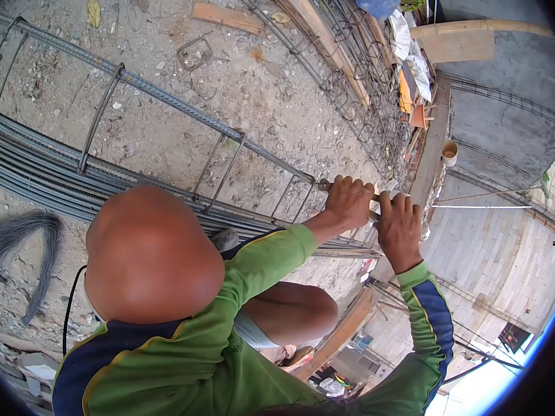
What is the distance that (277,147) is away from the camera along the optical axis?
2.434 ft

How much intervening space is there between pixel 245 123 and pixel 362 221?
447mm

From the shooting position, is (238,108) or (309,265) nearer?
(238,108)

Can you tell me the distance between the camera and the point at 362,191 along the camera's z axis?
15.64 inches

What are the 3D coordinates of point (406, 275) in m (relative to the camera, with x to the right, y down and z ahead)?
(0.224, 0.125, 0.309)

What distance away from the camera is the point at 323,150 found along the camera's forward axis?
36.94 inches

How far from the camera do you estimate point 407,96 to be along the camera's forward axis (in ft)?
3.964

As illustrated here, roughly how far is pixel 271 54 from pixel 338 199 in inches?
20.86

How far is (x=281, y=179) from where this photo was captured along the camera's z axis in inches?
32.09

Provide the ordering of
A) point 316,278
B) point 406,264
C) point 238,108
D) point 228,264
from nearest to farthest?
1. point 228,264
2. point 406,264
3. point 238,108
4. point 316,278

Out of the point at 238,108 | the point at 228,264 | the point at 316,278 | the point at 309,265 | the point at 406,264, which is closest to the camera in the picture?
the point at 228,264

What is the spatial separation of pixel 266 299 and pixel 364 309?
2.244m

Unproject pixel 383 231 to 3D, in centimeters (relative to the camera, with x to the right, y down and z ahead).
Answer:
(20.3, 5.1, 37.2)

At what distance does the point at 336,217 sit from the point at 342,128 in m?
0.758

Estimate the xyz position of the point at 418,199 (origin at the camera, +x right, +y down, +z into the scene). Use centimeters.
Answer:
(161.4, -3.4, 204.4)

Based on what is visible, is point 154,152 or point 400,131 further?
point 400,131

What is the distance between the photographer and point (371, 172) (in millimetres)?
1353

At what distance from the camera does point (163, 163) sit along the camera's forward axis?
0.477m

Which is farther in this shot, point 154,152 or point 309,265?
point 309,265

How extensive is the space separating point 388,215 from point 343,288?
5.820 ft

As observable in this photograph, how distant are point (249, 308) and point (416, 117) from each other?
1909 millimetres

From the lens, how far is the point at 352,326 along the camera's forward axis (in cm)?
219.7

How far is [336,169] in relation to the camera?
1.052 metres
